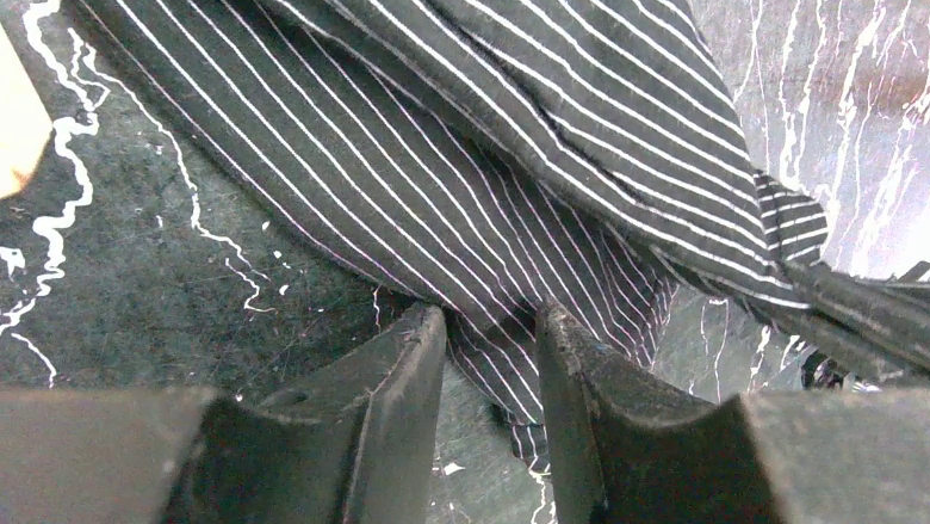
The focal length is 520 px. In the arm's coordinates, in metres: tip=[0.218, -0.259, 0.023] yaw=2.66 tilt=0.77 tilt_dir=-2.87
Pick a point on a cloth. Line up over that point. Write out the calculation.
Cloth: pixel (462, 105)
Going straight down, the gripper lands at: (488, 303)
Gap right in the picture ~ -0.019 m
Gap up in the picture ~ 0.059 m
Picture right, in the arm's axes = (cos(yaw), sin(yaw)) = (cos(2.66), sin(2.66)) = (-0.886, 0.463)
Picture up, in the arm's axes = (-sin(yaw), cos(yaw)) = (-0.463, -0.886)
Move = gap right * picture right + gap up * picture up = -0.019 * (-0.886, 0.463) + 0.059 * (-0.463, -0.886) = (-0.010, -0.061) m
Target = tip + move = (0.218, -0.259) + (-0.010, -0.061) = (0.208, -0.320) m
Length of the move = sqrt((-0.010)**2 + (-0.061)**2) = 0.062 m
Already lined up (within 0.02 m)? 0.062 >= 0.02, so no
